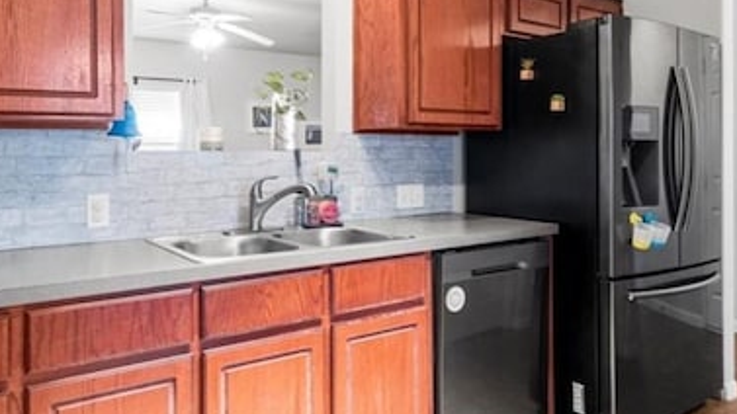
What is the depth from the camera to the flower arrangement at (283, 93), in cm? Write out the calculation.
Opposite edges: (260, 93), (313, 93)
Actual size across the view ≈ 23.7 cm
Size in pixels = 313 − 260 = 53 px
Focal length ≈ 600 px
Depth = focal length × actual size ÷ size in pixels = 600 × 23.7 ÷ 53 = 268.3 cm
